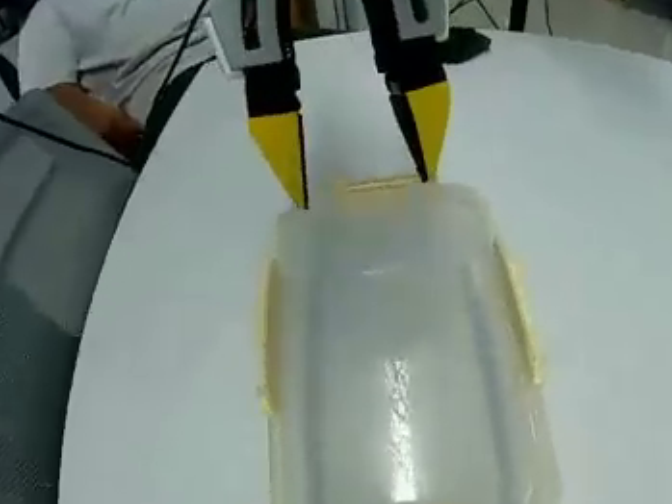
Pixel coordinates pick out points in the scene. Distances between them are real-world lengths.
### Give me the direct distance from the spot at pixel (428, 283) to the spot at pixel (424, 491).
12.9 cm.

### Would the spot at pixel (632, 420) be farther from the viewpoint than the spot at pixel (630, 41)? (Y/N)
N.

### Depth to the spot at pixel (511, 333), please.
22.4 cm.

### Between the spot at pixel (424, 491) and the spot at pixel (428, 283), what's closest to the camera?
The spot at pixel (424, 491).

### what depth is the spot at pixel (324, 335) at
24.5 cm.

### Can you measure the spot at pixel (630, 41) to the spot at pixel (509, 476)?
318.0 cm.

